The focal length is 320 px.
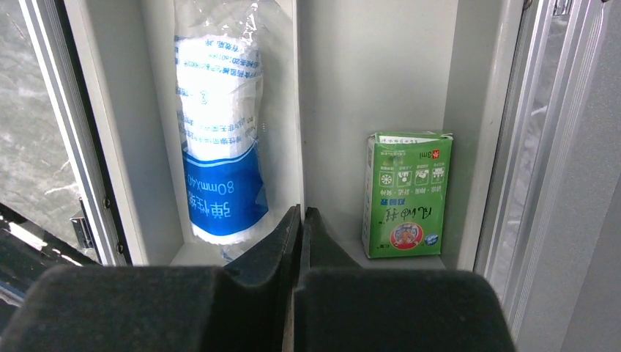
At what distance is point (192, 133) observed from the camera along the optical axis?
11.6 cm

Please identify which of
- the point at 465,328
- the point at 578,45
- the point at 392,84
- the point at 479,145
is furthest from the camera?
the point at 392,84

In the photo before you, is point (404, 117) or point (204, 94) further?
point (404, 117)

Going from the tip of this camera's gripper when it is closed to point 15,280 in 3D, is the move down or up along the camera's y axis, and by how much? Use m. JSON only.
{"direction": "down", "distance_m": 0.072}

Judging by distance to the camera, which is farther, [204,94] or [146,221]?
[146,221]

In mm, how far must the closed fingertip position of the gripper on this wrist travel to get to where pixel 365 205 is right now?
30

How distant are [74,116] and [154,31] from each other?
1.83 inches

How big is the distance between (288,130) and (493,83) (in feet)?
0.261

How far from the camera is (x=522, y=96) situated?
4.06 inches

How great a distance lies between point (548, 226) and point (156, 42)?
0.558ft

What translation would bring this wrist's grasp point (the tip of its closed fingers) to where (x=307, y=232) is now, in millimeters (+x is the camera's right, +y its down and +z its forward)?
(3, 1, -41)

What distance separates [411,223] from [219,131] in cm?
9.1

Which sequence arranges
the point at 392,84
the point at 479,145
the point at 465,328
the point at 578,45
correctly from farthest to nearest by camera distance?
the point at 392,84, the point at 479,145, the point at 578,45, the point at 465,328

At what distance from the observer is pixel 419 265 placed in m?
0.148

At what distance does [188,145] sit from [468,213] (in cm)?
11.3

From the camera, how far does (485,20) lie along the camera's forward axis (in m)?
0.112

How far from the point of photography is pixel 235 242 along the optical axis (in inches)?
5.20

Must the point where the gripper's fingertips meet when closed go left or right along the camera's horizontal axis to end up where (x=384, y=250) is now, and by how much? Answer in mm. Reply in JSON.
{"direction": "right", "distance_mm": 37}

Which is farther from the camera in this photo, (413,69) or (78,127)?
(413,69)

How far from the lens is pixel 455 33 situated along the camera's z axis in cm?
13.3

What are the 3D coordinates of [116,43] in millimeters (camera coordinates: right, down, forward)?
(-71, -47, 112)

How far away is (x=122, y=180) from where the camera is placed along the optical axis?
0.390ft

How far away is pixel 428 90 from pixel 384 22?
1.39 inches

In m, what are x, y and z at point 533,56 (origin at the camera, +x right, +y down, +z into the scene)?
(0.068, -0.037, 0.098)

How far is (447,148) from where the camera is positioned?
13.4 centimetres

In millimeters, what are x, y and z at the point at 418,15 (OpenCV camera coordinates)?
(42, -66, 131)

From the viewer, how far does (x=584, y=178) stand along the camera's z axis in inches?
4.46
